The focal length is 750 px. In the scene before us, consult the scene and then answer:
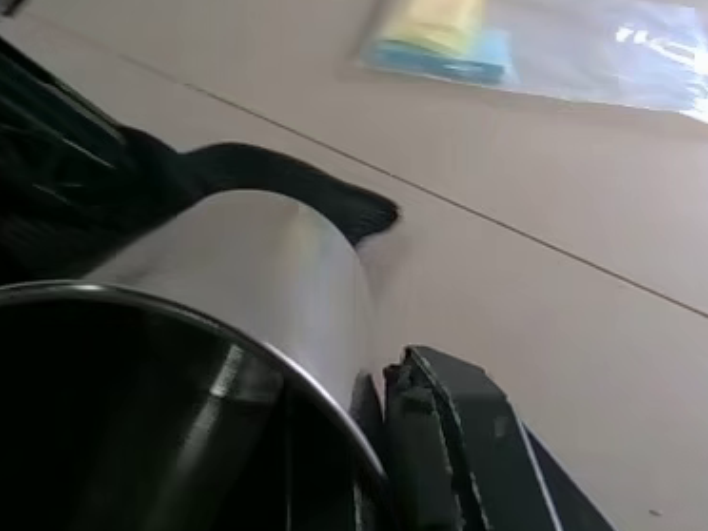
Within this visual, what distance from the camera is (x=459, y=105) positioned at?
16.88 inches

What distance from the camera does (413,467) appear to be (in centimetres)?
6.7

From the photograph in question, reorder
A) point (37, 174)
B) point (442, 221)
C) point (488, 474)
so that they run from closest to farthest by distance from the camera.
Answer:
point (488, 474) → point (37, 174) → point (442, 221)

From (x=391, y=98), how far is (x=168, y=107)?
12.4 cm

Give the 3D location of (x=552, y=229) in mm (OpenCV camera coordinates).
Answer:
(87, -16, 343)

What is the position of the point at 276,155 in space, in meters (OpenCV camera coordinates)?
(-0.034, -0.048, 0.326)

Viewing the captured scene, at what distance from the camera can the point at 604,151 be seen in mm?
402

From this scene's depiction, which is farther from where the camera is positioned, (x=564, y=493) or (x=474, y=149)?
(x=474, y=149)

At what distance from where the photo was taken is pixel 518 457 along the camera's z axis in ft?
0.223

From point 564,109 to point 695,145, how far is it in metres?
0.070

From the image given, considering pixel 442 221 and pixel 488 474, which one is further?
pixel 442 221

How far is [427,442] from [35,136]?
17.1cm

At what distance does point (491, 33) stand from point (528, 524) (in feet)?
1.551

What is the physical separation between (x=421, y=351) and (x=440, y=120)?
1.126 ft

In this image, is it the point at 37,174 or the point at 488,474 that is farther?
the point at 37,174

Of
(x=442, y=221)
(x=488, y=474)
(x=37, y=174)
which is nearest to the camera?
(x=488, y=474)

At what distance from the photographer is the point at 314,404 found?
66mm

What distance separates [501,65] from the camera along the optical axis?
1.536 ft

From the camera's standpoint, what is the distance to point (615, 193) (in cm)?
37.3

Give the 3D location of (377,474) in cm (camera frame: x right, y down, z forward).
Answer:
(0.2, 1.8, 6.6)

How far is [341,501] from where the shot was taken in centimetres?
6.2

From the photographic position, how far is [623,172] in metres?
0.388

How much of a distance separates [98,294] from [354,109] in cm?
36.5
